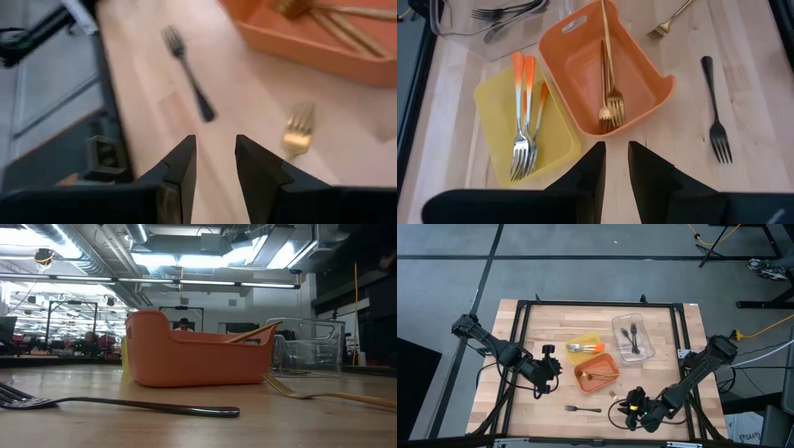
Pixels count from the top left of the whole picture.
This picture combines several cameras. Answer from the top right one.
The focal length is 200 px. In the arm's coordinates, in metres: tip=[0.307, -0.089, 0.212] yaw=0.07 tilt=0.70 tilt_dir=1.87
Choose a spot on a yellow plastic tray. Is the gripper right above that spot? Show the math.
Yellow plastic tray: at (490, 118)
Spot straight below the gripper: (630, 170)
Error right in the picture ≈ -0.233 m
Error up in the picture ≈ 0.088 m
Picture right, in the arm's axes = (cos(yaw), sin(yaw)) = (cos(0.07), sin(0.07)) = (0.998, 0.070)
Picture up, in the arm's axes = (-sin(yaw), cos(yaw)) = (-0.070, 0.998)
Move = error right * picture right + error up * picture up = -0.233 * (0.998, 0.070) + 0.088 * (-0.070, 0.998) = (-0.239, 0.072) m
Goal = tip + move = (0.307, -0.089) + (-0.239, 0.072) = (0.068, -0.017) m
Length of the move = sqrt((-0.239)^2 + 0.072^2) = 0.250 m
Lined up (within 0.02 m)? 0.250 >= 0.02, so no
